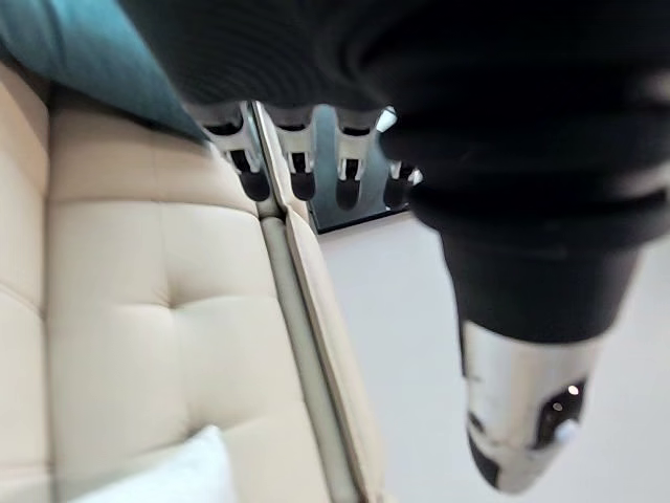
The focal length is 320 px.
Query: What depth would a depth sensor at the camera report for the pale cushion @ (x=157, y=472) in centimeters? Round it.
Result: The camera is 37 cm from the pale cushion @ (x=157, y=472).
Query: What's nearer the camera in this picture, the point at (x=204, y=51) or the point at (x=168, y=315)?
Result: The point at (x=204, y=51) is the nearer one.
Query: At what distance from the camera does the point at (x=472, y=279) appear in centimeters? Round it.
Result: Roughly 6 cm.
